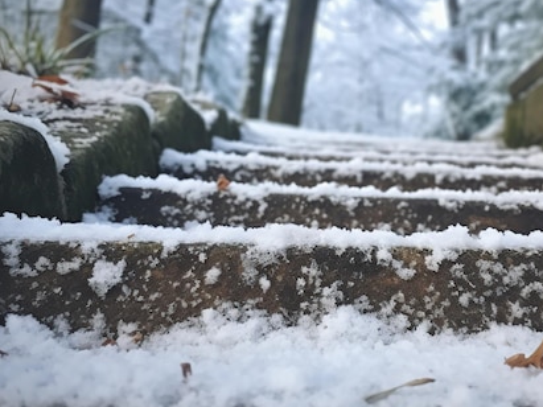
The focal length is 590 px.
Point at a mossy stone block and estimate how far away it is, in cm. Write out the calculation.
Position in the image: (103, 151)
Opposite edges: (65, 200), (142, 109)
Apparent size = sqrt((142 - 65)**2 + (200 - 109)**2) = 119 px
Actual size ~ 23.7 cm
Depth = focal length * actual size / apparent size = 590 * 23.7 / 119 = 117.5 cm
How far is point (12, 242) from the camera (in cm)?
78.7
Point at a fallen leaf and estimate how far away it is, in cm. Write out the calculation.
Position in the image: (395, 389)
Opposite edges: (365, 401), (435, 379)
Apparent size = sqrt((435 - 365)**2 + (401 - 379)**2) = 73 px
Actual size ~ 7.9 cm
Depth = focal length * actual size / apparent size = 590 * 7.9 / 73 = 63.8 cm
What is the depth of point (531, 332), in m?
0.78
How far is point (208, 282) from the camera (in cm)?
79.7
